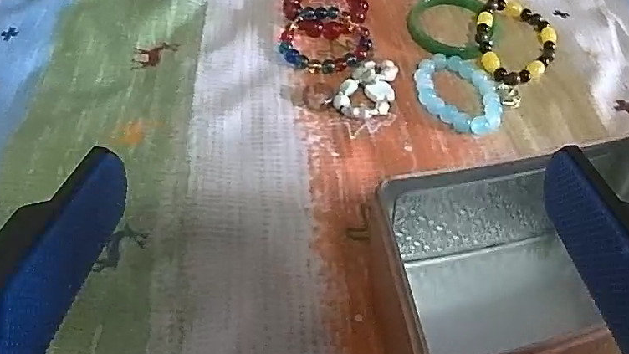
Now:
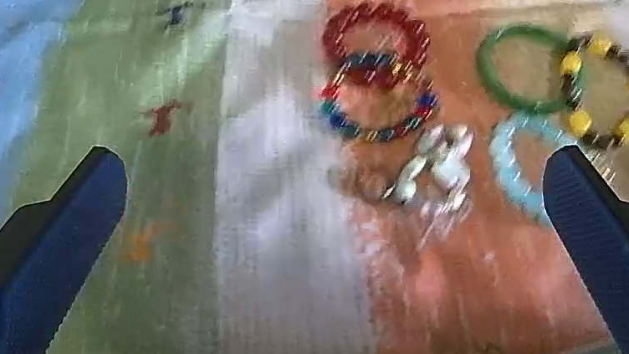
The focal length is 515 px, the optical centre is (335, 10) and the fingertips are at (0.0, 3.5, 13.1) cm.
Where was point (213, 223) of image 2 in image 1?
[190, 117]
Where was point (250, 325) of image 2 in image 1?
[214, 184]
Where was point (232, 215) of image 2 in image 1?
[205, 112]
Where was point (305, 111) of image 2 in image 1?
[266, 50]
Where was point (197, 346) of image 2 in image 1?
[171, 198]
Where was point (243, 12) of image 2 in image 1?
out of view
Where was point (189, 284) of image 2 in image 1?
[168, 158]
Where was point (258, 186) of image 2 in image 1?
[226, 95]
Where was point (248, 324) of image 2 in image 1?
[212, 184]
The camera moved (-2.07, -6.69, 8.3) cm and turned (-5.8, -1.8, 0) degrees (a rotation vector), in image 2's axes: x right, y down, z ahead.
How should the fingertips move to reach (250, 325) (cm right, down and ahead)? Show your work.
In image 1: (214, 184)
Lens distortion: too large to triangulate
Depth: about 19.0 cm
Right of the camera: about -3.7 cm
Down from the camera: about 13.5 cm
From the fingertips = (right, down, depth) - fingertips = (-3.7, 13.5, 19.0) - (0.0, 3.5, 13.1) = (-3.7, 10.0, 5.9) cm
Between the fingers? no
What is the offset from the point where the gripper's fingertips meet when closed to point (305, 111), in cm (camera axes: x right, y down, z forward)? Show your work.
In image 1: (266, 50)
Lens distortion: small
With the camera's turn undone = (266, 50) rotated by (5.8, 1.8, 0) degrees = (283, -2)
Parallax in y = -2 - 111 = -113 px
Pixels from centre = -2 - 10 = -12 px
Depth = (focal length * move down - pixels from centre * move ahead) / parallax = (515 * (-6.69) - (-12) * 8.3) / (-113) = (-3445.35 - (-99.6)) / (-113) = -3345.75 / (-113) = 29.6 cm
Right of the camera = (x - centre x) * depth / focal length = (305 - 335) * 29.6 / 515 = -1.7 cm
Down from the camera = (y - centre y) * depth / focal length = (111 - 10) * 29.6 / 515 = 5.8 cm
From the fingertips = (right, down, depth) - fingertips = (-1.7, 5.8, 29.6) - (0.0, 3.5, 13.1) = (-1.7, 2.3, 16.5) cm
Between the fingers? no
